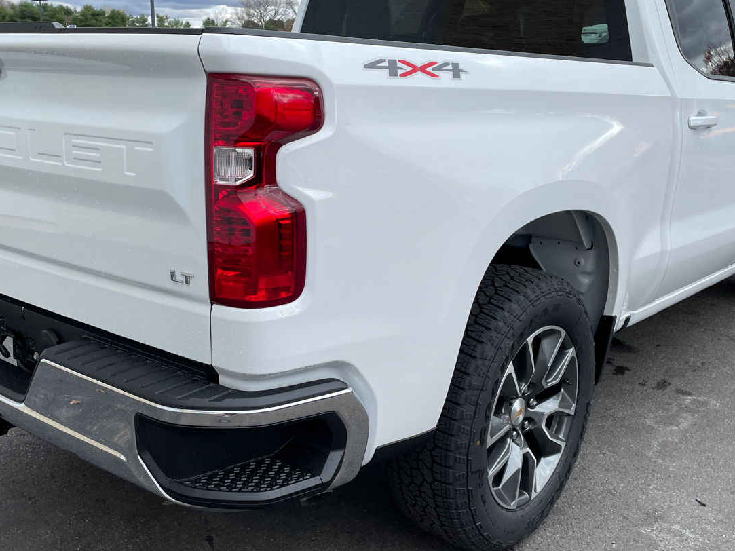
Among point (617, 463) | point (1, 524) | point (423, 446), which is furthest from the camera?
point (617, 463)

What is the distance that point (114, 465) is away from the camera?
5.95 feet

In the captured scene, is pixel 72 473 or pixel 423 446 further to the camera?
pixel 72 473

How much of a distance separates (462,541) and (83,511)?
4.23ft

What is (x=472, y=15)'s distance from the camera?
134 inches

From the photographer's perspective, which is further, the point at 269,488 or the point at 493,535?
the point at 493,535

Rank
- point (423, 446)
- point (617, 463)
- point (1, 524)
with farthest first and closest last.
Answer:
1. point (617, 463)
2. point (1, 524)
3. point (423, 446)

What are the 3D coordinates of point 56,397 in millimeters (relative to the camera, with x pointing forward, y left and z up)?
(1896, 729, -287)

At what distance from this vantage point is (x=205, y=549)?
100 inches

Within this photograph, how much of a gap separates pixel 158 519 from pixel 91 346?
98 centimetres

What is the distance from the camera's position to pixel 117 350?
6.36ft

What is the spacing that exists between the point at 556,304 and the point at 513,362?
22cm

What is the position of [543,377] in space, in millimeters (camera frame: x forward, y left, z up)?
(2565, -557, -322)

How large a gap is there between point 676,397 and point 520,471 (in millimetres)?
1581

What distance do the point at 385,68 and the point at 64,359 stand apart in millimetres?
1003

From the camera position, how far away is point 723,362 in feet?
13.9

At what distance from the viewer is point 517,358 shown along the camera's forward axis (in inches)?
96.8

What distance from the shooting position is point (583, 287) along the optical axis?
9.67 feet

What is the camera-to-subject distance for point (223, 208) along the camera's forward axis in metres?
1.65

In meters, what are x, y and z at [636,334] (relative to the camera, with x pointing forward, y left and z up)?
(4.67, -1.54, -0.34)

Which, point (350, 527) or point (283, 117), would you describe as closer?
point (283, 117)

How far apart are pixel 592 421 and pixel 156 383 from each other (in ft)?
7.47

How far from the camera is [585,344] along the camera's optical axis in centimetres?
266
